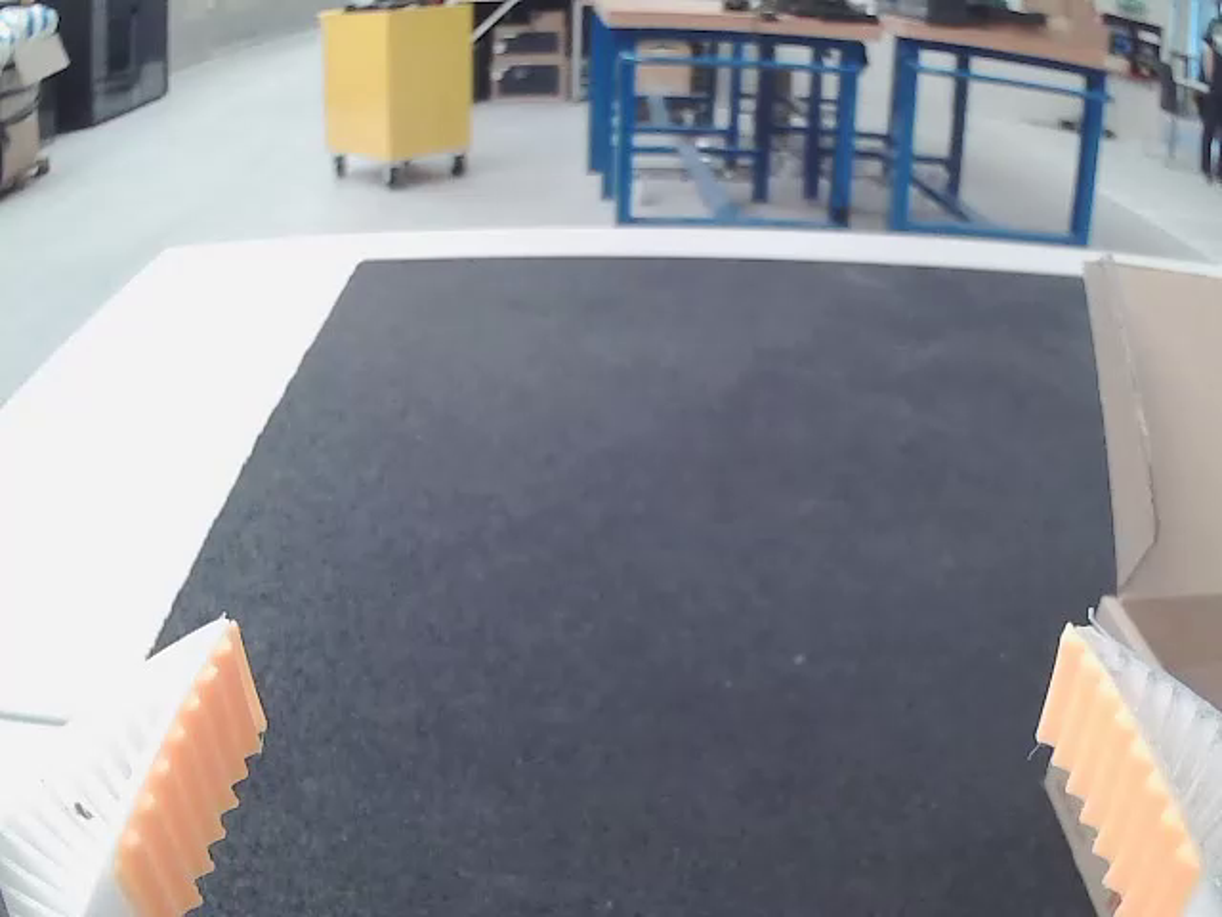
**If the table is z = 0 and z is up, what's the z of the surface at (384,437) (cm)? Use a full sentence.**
Relative to the table, the height of the surface at (384,437) is 0.0 centimeters.

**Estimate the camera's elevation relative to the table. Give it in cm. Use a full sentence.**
The lens's height over the table is 27.1 centimeters.

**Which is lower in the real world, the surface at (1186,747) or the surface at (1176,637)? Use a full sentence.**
Of the surface at (1186,747) and the surface at (1176,637), the surface at (1176,637) is lower.

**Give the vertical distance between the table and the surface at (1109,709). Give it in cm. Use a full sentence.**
The surface at (1109,709) is 20.1 centimeters above the table.

